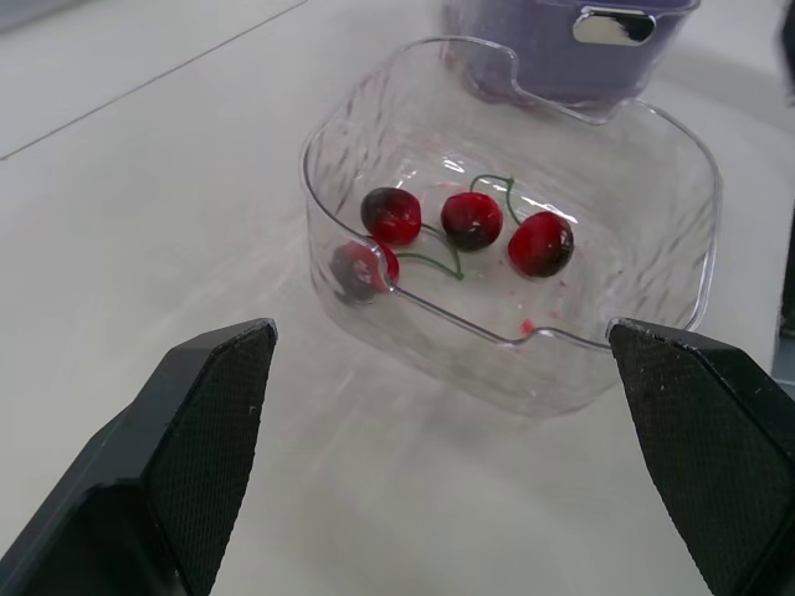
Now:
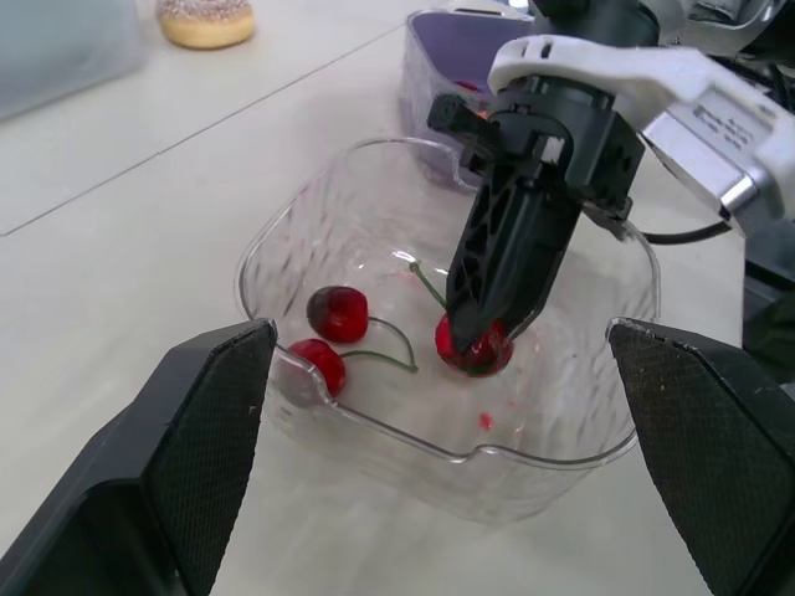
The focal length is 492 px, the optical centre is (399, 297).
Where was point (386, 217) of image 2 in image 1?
[436, 128]
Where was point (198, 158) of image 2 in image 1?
[245, 60]
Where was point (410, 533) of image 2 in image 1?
[455, 421]
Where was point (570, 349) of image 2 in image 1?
[617, 266]
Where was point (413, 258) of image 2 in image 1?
[462, 170]
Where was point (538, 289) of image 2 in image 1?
moved
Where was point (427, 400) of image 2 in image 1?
[474, 304]
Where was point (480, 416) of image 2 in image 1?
[525, 322]
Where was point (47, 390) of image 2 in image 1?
[113, 273]
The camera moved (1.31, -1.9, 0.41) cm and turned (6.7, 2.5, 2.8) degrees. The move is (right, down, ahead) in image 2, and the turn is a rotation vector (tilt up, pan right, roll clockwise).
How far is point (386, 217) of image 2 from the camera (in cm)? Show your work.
Match in image 1: (436, 128)
Lens distortion: small
With the camera's turn undone = (436, 128) rotated by (-6.7, -2.5, -2.8) degrees = (407, 189)
Shift in y = 189 − 217 = -28 px
Pixels from centre = 189 − 297 = -108 px
Depth = (focal length × move down − pixels from centre × move ahead) ÷ shift = (492 × (-1.9) − (-108) × 0.41) ÷ (-28) = (-934.8 − (-44.28)) ÷ (-28) = -890.52 ÷ (-28) = 31.8 cm
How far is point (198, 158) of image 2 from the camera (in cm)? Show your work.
Match in image 1: (245, 60)
Lens distortion: small
With the camera's turn undone = (245, 60) rotated by (-6.7, -2.5, -2.8) degrees = (219, 132)
Shift in y = 132 − 158 = -26 px
Pixels from centre = 132 − 297 = -165 px
Depth = (focal length × move down − pixels from centre × move ahead) ÷ shift = (492 × (-1.9) − (-165) × 0.41) ÷ (-26) = (-934.8 − (-67.65)) ÷ (-26) = -867.15 ÷ (-26) = 33.4 cm
